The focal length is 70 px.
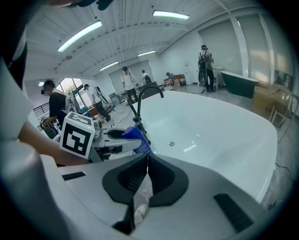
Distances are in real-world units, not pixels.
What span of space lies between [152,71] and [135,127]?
229.63 inches

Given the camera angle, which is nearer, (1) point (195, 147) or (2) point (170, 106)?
(1) point (195, 147)

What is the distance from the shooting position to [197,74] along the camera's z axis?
250.0 cm

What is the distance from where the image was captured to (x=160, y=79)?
16.840 feet

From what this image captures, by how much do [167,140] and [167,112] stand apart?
0.570m

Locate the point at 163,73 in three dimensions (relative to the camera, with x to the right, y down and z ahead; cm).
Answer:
(102.0, -357.8, 492.7)

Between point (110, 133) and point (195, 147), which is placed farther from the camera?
point (195, 147)

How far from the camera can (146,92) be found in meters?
2.115

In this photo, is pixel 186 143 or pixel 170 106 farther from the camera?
pixel 170 106

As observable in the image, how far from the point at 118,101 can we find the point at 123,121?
12.489 ft

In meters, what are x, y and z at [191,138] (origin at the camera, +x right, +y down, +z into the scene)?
(0.515, 0.247, 0.799)

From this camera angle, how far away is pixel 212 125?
1.886 feet

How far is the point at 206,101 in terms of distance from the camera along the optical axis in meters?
0.578

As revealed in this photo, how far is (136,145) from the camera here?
0.191 m

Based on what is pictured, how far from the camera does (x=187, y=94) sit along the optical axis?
2.615 ft

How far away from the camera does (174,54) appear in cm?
337.8

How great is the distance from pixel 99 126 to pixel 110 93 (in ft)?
19.842
